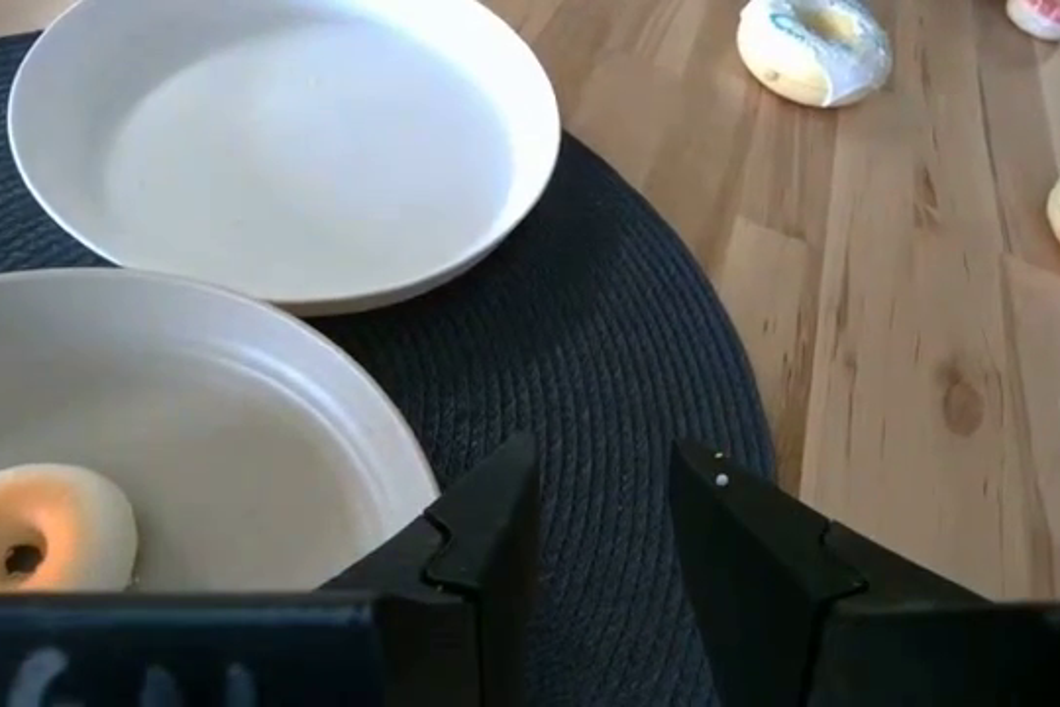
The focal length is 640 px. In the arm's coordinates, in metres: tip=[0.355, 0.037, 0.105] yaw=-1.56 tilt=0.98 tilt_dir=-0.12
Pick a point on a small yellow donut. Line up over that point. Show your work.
Small yellow donut: at (26, 541)
Going straight down, the gripper lands at: (535, 615)
Error right in the picture: about -0.128 m
Error up in the picture: about 0.004 m
Picture right, in the arm's axes = (cos(yaw), sin(yaw)) = (cos(-1.56), sin(-1.56)) = (0.011, -1.000)
Picture up, in the arm's axes = (-sin(yaw), cos(yaw)) = (1.000, 0.011)
Move = error right * picture right + error up * picture up = -0.128 * (0.011, -1.000) + 0.004 * (1.000, 0.011) = (0.003, 0.128) m
Goal = tip + move = (0.355, 0.037) + (0.003, 0.128) = (0.358, 0.165) m
Distance to move = sqrt(0.003^2 + 0.128^2) = 0.128 m
Lined up before the move (within 0.02 m)? 0.128 >= 0.02, so no
